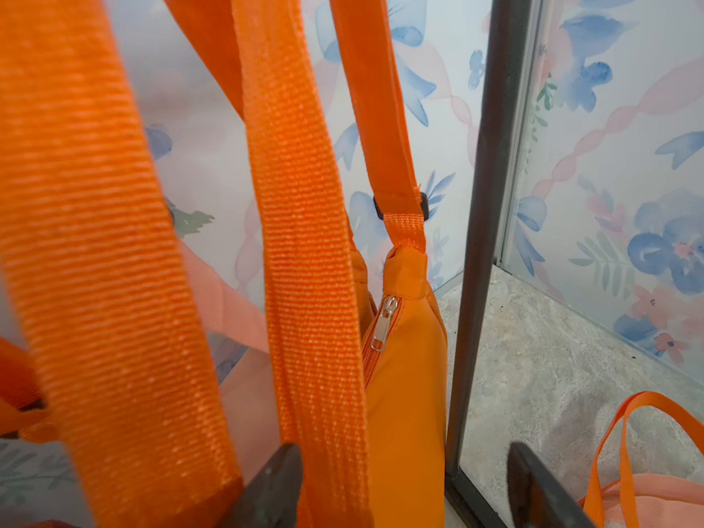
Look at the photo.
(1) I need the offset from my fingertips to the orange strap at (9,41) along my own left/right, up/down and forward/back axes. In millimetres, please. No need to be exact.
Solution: Left 57 millimeters, up 91 millimeters, back 3 millimeters.
